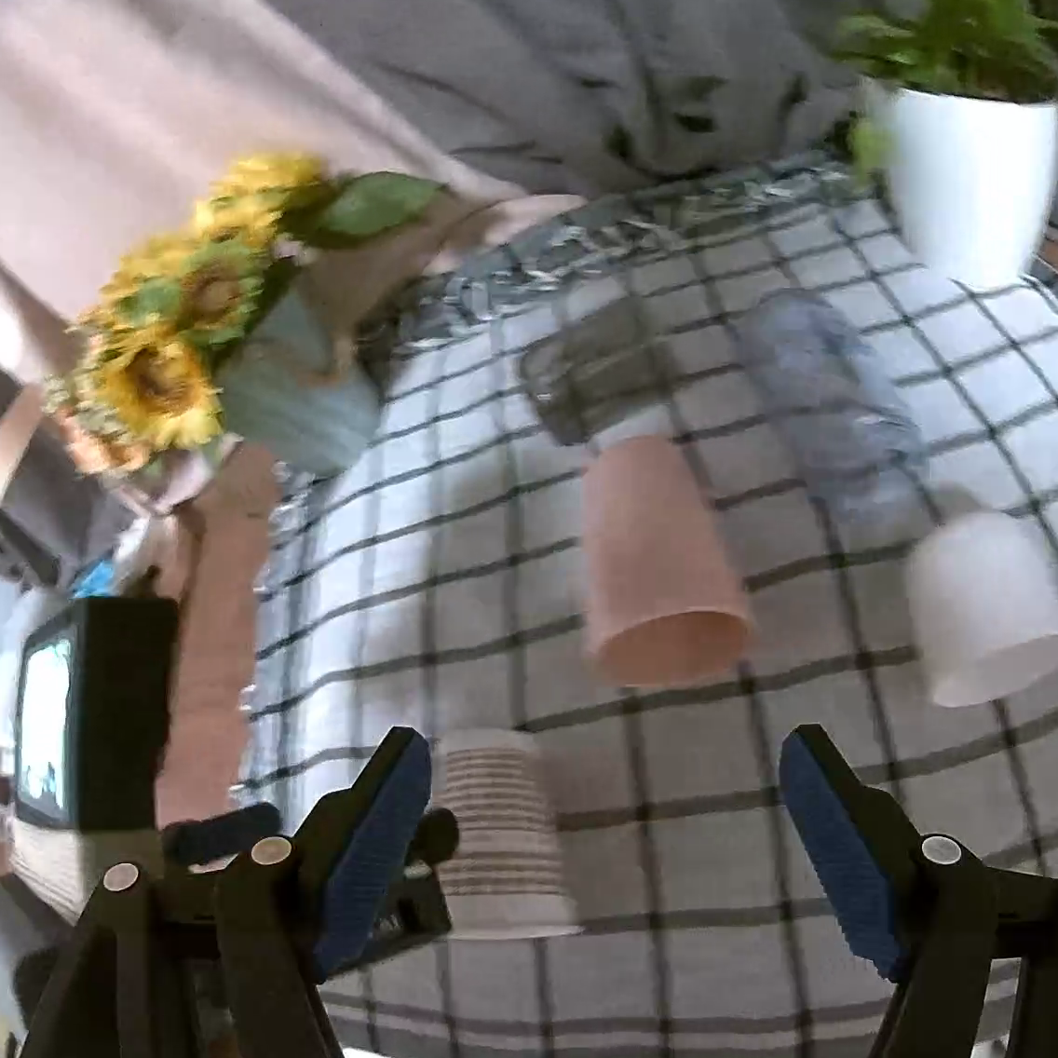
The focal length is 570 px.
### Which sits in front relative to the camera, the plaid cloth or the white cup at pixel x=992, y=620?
The white cup is nearer the lens.

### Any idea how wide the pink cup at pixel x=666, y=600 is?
Somewhere near 0.061 meters.

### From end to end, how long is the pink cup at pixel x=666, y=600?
Approximately 0.121 meters.

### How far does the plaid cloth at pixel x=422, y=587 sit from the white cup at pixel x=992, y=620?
Somewhere around 0.324 meters.

